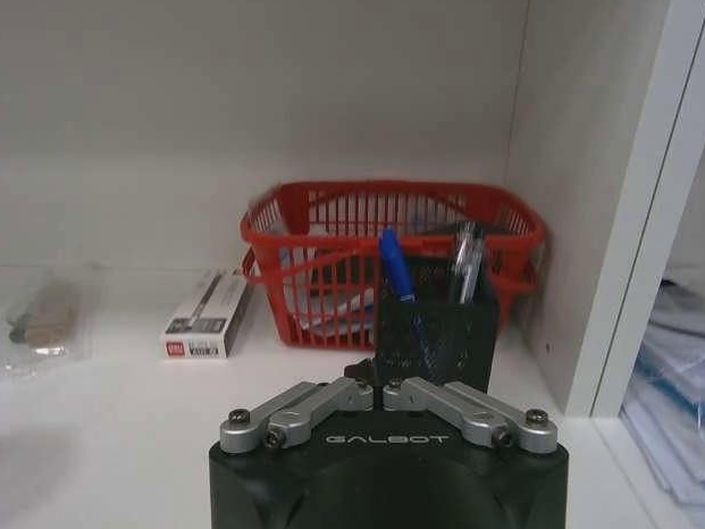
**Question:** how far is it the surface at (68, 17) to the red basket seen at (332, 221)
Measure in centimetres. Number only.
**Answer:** 33.7

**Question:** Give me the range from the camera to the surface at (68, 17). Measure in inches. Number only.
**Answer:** 17.6

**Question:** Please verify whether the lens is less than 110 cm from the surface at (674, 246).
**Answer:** Yes.

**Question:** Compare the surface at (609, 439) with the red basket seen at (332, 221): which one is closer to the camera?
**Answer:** surface at (609, 439)

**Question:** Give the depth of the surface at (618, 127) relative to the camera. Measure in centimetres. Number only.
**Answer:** 25.9

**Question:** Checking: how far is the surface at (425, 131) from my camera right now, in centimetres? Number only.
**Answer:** 47.4

